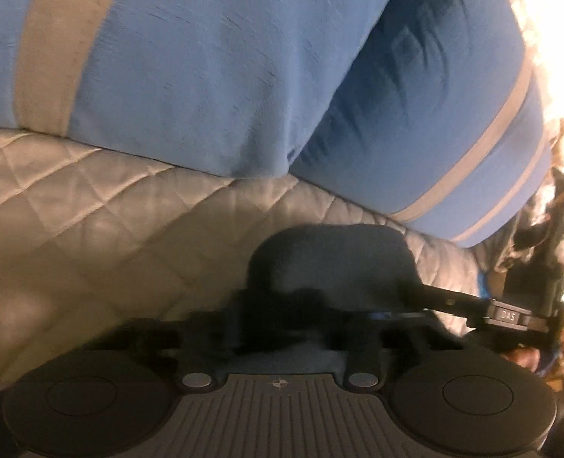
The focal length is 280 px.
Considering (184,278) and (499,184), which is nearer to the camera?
(184,278)

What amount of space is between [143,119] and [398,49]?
0.587ft

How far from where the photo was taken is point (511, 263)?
528mm

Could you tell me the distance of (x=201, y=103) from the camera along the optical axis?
0.433 ft

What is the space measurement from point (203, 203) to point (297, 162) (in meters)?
0.088

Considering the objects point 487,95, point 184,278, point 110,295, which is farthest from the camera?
point 487,95

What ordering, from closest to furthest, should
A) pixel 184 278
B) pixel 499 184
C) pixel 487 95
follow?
pixel 184 278 → pixel 487 95 → pixel 499 184

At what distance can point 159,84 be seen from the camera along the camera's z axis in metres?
0.112

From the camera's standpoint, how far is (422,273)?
1.231 ft

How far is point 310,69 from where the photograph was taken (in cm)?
14.7

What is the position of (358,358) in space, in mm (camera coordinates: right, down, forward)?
(20, 33, 65)

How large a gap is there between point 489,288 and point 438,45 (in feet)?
2.044

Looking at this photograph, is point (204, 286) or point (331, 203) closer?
point (204, 286)

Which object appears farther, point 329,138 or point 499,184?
point 499,184

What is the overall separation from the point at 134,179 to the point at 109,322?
0.095m

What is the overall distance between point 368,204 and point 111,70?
266 millimetres

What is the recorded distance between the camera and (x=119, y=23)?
0.078 meters

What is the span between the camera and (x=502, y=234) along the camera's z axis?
509 mm

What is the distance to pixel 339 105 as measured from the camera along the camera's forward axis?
0.644 feet

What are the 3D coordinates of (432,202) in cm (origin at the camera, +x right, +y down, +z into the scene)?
(18.9, -3.3, 31.3)

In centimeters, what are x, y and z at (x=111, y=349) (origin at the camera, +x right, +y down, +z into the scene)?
(-4.6, 3.3, 6.0)

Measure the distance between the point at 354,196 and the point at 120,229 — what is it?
0.706ft

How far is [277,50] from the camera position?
0.125 metres
